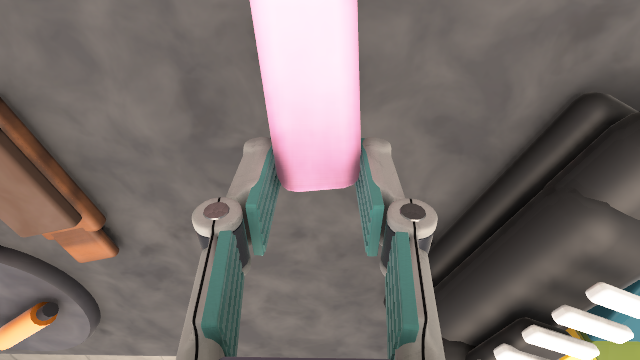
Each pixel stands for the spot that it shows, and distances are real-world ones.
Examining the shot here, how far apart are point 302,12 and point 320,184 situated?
0.061 m

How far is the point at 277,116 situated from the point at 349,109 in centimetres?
2.6

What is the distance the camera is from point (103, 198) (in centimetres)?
30.8

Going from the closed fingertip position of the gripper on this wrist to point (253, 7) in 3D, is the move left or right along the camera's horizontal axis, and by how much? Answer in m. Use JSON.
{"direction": "left", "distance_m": 0.020}

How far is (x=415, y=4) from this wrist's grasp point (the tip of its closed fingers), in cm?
14.5

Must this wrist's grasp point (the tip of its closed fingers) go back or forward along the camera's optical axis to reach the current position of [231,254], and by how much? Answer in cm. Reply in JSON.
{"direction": "back", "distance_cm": 4.4}

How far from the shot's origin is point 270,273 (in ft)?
1.208

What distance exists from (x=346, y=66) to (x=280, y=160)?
0.138 feet

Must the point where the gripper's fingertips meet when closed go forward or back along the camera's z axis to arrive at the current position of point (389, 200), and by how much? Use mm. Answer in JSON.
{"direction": "back", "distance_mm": 26}

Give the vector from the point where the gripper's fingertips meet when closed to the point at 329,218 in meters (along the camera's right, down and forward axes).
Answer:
(0.010, 0.036, 0.182)

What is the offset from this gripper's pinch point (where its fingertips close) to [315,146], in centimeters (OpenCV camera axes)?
(0.0, -1.3, -1.2)

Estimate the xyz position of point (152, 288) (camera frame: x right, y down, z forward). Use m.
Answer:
(-0.193, 0.125, 0.388)

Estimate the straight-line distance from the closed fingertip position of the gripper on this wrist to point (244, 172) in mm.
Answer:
31

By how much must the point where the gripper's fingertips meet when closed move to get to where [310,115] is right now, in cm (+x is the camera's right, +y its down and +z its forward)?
(-0.2, -2.3, -1.7)

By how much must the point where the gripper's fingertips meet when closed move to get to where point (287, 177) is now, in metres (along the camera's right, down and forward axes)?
(-0.011, -0.002, -0.005)

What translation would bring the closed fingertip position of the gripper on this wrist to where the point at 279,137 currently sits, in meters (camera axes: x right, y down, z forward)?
(-0.014, -0.016, -0.012)

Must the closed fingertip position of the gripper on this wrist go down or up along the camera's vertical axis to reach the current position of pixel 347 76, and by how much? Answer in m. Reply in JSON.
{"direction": "up", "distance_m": 0.036}

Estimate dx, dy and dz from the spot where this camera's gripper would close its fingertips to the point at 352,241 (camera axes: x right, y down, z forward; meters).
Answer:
(0.034, 0.061, 0.200)

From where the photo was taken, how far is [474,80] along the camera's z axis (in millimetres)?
237

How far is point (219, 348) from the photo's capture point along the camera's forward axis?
7.8cm
